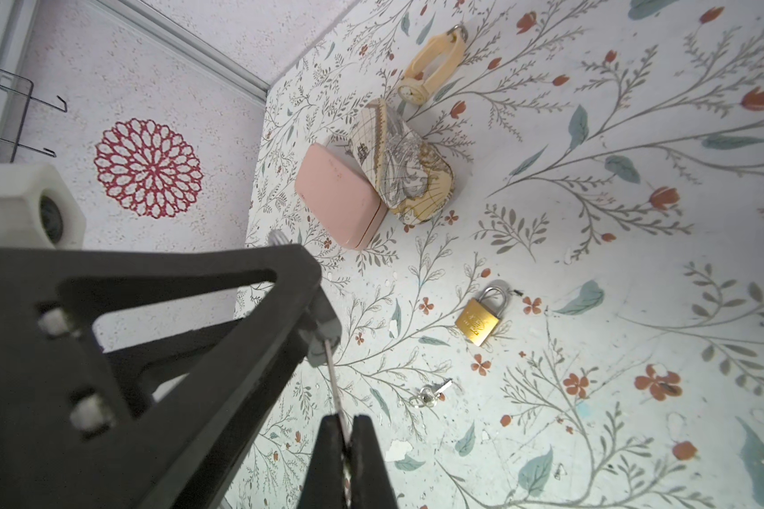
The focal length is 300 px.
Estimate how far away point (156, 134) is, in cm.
56.6
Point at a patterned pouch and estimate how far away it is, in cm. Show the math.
Location: (409, 172)
Opposite edges: (371, 182), (424, 141)
Size in the image = √((424 − 371)² + (182 − 141)²) = 67 px
True size ≈ 5.9 cm
Depth = focal length × true size ÷ size in the image = 300 × 5.9 ÷ 67 = 26.4 cm
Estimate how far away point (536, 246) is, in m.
0.21
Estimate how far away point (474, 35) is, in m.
0.28
